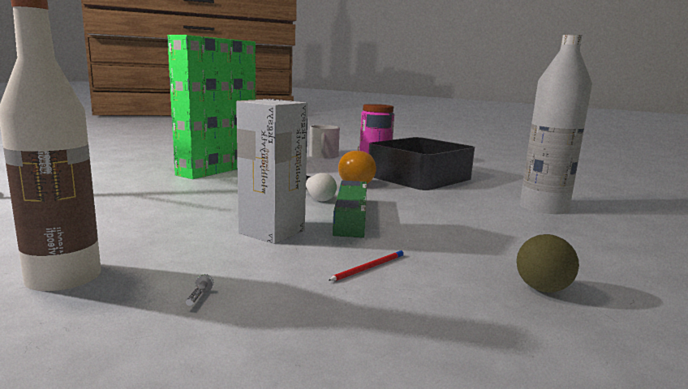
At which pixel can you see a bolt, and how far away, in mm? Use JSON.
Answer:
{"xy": [202, 286], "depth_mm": 497}

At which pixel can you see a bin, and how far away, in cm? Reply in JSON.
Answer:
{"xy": [422, 165], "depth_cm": 96.8}

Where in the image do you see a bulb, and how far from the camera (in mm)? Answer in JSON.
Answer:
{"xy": [321, 186], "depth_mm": 839}

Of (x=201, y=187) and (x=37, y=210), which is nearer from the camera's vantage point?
(x=37, y=210)

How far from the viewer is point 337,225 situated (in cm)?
69.1

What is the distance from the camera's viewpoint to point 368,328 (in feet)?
1.495

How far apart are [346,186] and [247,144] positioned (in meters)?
0.232

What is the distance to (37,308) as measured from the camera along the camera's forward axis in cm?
46.4

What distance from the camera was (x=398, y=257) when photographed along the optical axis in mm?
627

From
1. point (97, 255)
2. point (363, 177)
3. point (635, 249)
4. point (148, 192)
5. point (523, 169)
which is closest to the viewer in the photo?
point (97, 255)

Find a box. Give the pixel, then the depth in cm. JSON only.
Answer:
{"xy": [272, 168], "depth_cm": 62.9}

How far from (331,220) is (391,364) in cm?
38.4

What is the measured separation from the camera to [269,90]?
7.008 feet

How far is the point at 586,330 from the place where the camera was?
0.471 meters

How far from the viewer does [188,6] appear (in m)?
1.837

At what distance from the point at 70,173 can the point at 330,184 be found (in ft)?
1.456

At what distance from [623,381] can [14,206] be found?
23.40 inches

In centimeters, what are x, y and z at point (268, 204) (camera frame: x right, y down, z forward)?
(-10.4, 1.4, 64.6)

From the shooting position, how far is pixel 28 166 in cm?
46.2

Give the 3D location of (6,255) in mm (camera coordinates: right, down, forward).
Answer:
(-415, 75, 579)

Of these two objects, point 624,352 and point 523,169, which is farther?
point 523,169
